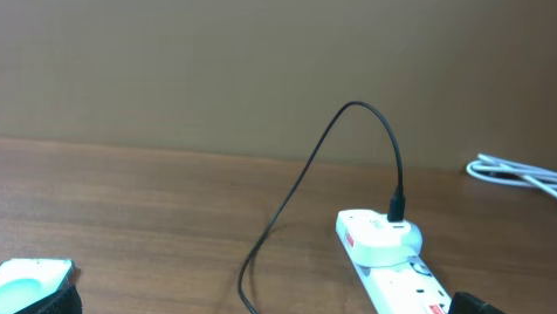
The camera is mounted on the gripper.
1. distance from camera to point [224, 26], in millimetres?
Point [224, 26] sits about 576 millimetres away.
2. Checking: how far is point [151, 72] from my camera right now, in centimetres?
I'd estimate 60.2 centimetres.
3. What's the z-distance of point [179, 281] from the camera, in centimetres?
Maybe 35.5 centimetres.
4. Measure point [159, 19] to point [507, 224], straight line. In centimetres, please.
It comes to 56.9 centimetres.
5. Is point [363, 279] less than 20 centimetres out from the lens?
no
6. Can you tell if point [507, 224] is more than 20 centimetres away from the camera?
yes
